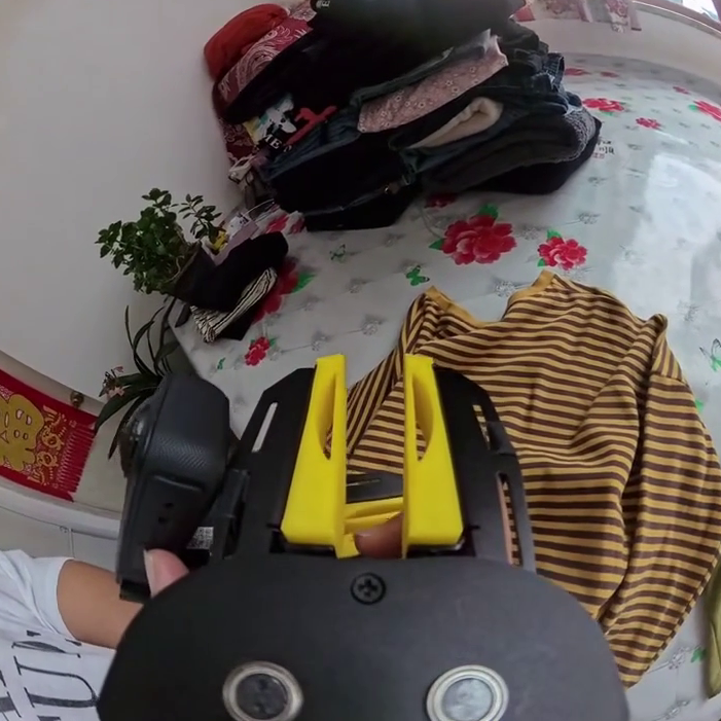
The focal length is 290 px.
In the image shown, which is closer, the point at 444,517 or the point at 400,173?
the point at 444,517

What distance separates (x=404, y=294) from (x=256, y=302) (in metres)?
0.487

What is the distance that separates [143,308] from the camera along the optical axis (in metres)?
1.227

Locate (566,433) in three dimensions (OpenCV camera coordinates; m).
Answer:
(0.272, 0.096, 0.318)

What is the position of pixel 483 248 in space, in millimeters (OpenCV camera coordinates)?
(252, -228, 532)

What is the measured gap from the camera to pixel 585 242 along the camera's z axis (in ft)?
1.377

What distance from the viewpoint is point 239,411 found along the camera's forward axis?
65.9 cm

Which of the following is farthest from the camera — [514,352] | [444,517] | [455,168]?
[455,168]

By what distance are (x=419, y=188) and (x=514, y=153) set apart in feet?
0.959

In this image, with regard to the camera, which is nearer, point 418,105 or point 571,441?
point 571,441

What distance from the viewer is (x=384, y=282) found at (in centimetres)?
62.5

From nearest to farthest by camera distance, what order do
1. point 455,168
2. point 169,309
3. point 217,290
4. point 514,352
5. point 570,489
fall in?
1. point 570,489
2. point 514,352
3. point 455,168
4. point 217,290
5. point 169,309

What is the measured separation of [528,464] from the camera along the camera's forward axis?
30.7 centimetres

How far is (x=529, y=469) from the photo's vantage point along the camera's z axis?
0.994ft

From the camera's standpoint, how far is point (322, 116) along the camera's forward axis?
0.521 m

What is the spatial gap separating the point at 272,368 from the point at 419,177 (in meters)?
0.612

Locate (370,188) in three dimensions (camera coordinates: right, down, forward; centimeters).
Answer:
(2.8, -45.1, 68.1)

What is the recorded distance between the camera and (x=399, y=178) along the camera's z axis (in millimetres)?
642

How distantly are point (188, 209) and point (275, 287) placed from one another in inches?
21.46

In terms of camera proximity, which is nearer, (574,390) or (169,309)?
(574,390)

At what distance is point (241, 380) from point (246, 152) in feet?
4.235

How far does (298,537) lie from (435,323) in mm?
455

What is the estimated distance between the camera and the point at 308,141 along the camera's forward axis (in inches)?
23.25
